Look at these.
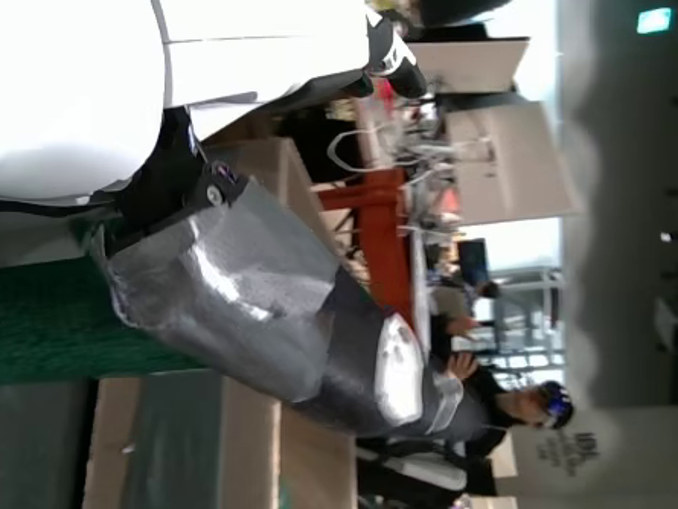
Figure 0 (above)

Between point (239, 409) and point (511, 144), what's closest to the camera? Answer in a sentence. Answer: Between point (511, 144) and point (239, 409), the nearer to the camera turns out to be point (239, 409).
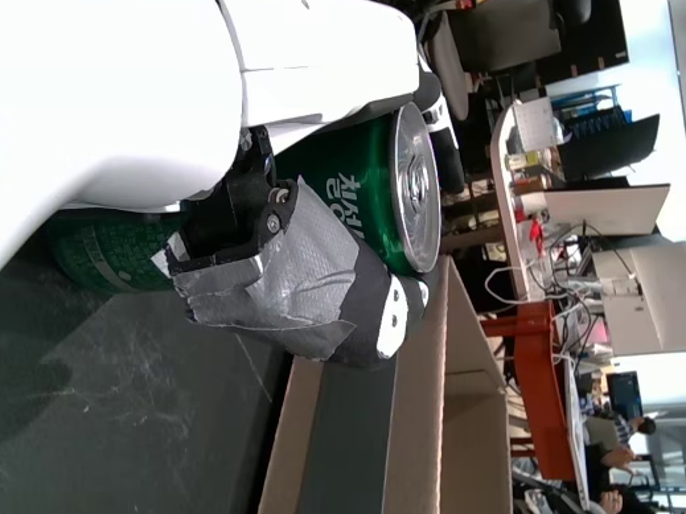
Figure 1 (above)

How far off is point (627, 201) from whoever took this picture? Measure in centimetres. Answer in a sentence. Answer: The camera sees point (627, 201) at a depth of 150.8 centimeters.
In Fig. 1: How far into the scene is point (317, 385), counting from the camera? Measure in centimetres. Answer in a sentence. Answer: The distance between the lens and point (317, 385) is 28.5 centimeters.
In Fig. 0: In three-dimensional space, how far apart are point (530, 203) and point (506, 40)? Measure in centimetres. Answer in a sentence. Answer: Measured point to point, point (530, 203) and point (506, 40) are 43.1 centimeters apart.
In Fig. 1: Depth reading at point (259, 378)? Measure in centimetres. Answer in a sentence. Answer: The z-distance from the camera to point (259, 378) is 28.6 centimeters.
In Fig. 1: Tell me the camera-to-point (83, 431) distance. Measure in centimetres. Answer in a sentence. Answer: In camera coordinates, point (83, 431) has a depth of 18.8 centimeters.
